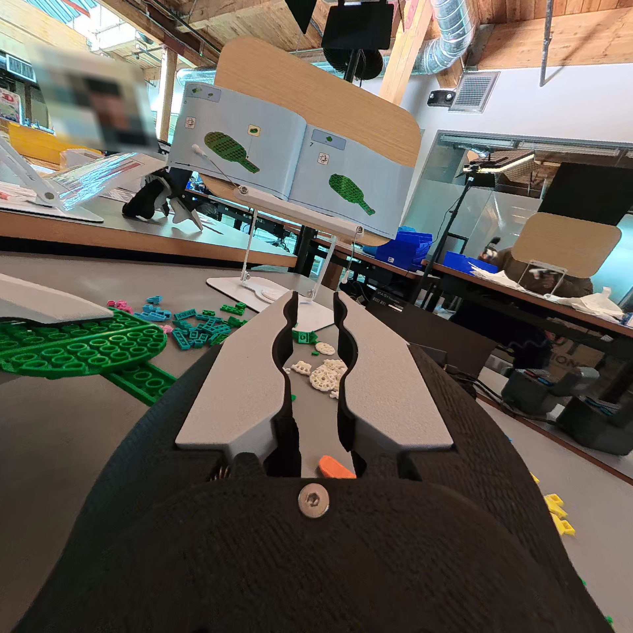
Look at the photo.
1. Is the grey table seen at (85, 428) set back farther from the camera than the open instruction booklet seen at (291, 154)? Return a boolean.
False
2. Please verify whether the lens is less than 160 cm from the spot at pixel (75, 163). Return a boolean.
True
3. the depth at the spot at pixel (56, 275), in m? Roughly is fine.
Approx. 0.33 m
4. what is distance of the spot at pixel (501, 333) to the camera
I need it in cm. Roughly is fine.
Approx. 160 cm
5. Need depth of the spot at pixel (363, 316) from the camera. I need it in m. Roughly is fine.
Approx. 0.11 m
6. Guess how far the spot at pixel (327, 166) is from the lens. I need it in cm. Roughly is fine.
Approx. 43 cm
